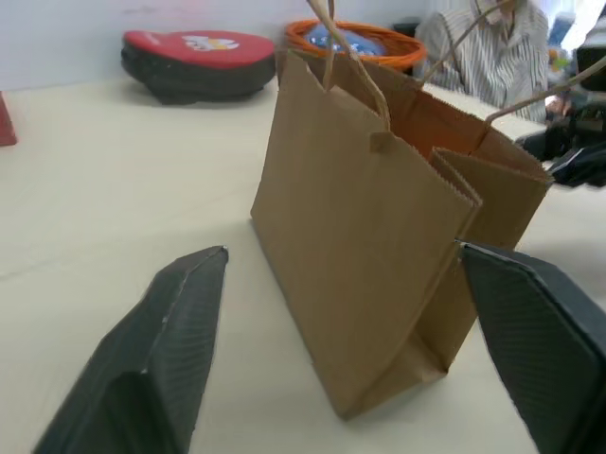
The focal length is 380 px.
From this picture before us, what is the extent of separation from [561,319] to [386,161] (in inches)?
4.92

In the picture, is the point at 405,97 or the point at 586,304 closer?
the point at 586,304

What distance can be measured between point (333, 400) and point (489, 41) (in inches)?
39.81

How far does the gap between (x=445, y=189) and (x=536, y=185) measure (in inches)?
2.47

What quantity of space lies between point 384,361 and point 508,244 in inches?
3.42

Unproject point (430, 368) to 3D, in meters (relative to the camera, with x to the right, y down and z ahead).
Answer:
(0.085, 0.094, 0.249)

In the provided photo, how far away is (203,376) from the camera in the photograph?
7.5cm

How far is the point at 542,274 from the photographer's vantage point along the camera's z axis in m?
0.07

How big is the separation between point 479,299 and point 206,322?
0.07 meters

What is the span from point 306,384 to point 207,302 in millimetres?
188

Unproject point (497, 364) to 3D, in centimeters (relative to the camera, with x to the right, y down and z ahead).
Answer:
(4.4, 3.1, 8.5)

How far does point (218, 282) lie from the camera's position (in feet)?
0.30

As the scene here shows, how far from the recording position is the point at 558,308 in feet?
0.21

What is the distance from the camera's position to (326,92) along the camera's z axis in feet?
0.76

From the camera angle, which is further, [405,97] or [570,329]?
[405,97]

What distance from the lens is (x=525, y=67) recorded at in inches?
37.70

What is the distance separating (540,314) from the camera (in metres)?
0.07

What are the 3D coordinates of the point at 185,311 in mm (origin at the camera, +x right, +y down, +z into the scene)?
(-22, 16, 69)

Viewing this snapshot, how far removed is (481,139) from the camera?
23.0cm

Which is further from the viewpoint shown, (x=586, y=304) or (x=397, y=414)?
(x=397, y=414)

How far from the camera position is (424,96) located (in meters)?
0.27
